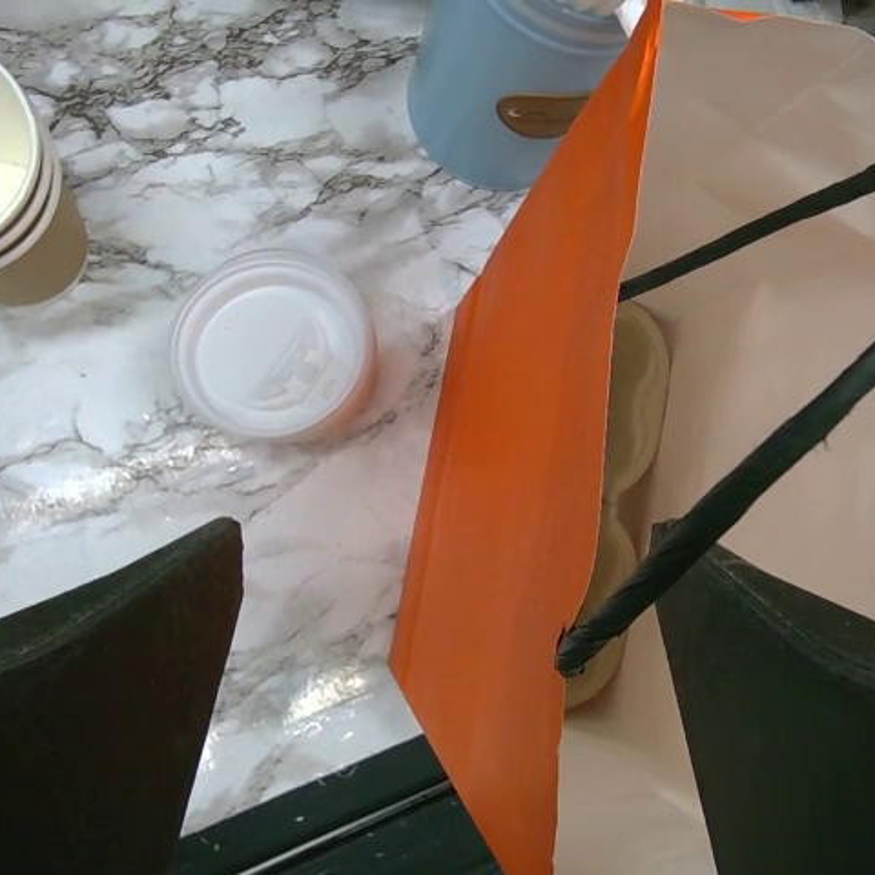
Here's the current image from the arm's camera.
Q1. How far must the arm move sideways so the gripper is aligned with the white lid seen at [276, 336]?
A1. Left: 9.1 centimeters

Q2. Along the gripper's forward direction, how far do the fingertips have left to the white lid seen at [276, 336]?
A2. 18.2 centimeters

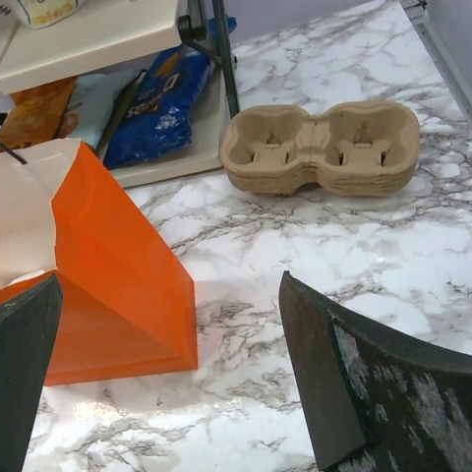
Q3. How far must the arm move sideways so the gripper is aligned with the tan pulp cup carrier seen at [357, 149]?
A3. Right: 21.8 centimeters

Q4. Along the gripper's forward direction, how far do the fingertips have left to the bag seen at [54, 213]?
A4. 9.3 centimeters

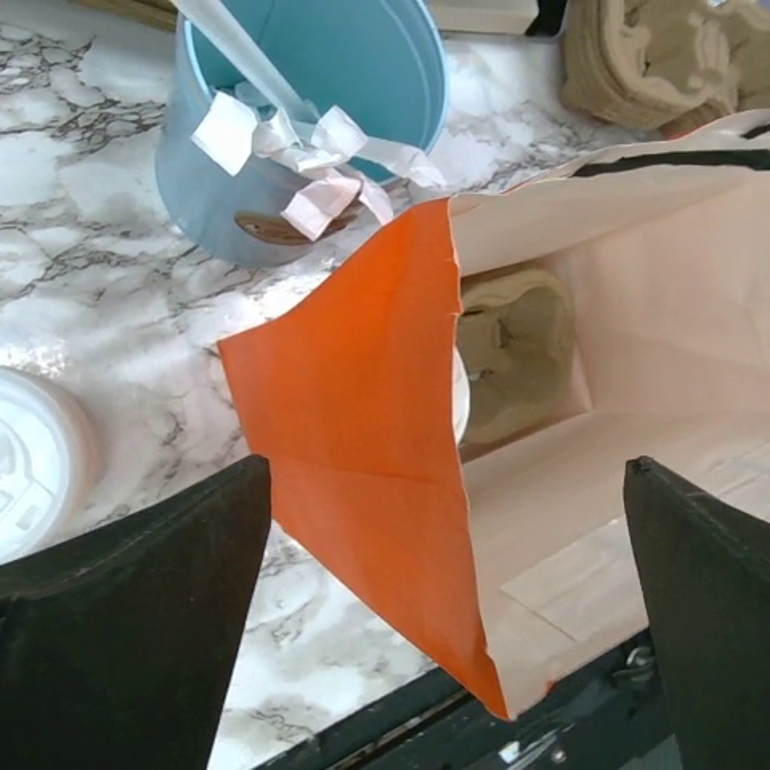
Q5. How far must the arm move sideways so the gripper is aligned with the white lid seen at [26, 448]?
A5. Left: 19.3 centimeters

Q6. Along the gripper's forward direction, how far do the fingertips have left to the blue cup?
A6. 23.1 centimeters

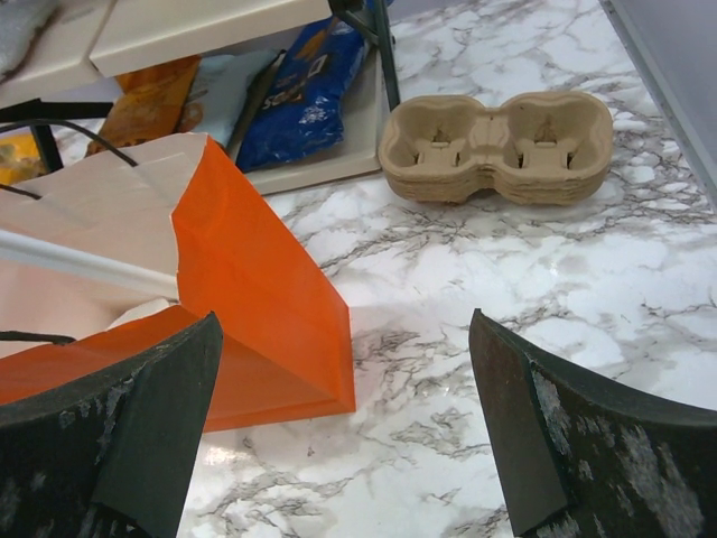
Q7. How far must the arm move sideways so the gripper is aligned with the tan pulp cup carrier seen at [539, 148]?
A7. Right: 19.2 centimeters

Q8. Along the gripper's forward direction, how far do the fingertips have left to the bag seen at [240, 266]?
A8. 9.3 centimeters

